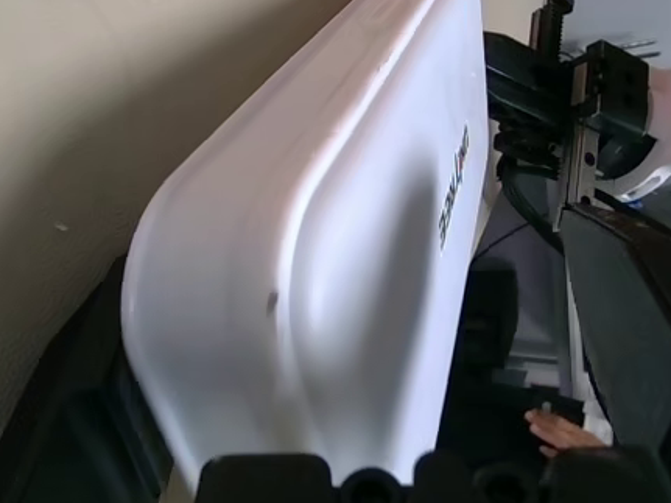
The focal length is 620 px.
Query: Say which is nearer to the lens: the spot near column 341, row 192 or the point at column 472, row 483.
Result: the point at column 472, row 483
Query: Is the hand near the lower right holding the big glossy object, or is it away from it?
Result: The hand is away from the glossy object and isn't touching it.
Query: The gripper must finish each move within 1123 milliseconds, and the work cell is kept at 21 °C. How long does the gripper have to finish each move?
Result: 1123 milliseconds
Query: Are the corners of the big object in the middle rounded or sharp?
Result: Rounded
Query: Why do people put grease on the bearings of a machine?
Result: Grease cuts friction and wear so the moving parts turn smoothly and last longer.
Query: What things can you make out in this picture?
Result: I can see a large glossy white object with dark lettering, a beige surface, black machine parts with cables, and a person's hand.
